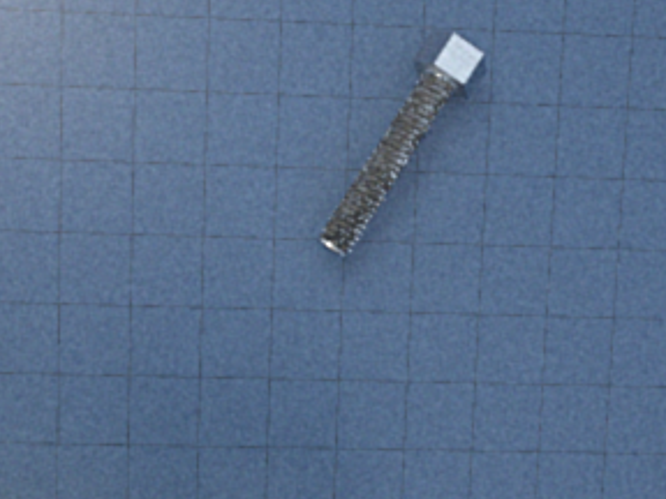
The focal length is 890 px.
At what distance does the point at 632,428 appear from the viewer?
205 mm

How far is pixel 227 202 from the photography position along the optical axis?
0.626ft

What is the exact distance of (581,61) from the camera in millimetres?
204

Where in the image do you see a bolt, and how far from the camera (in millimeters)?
(438, 79), 189 millimeters

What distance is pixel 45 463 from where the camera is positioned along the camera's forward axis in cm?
18.4
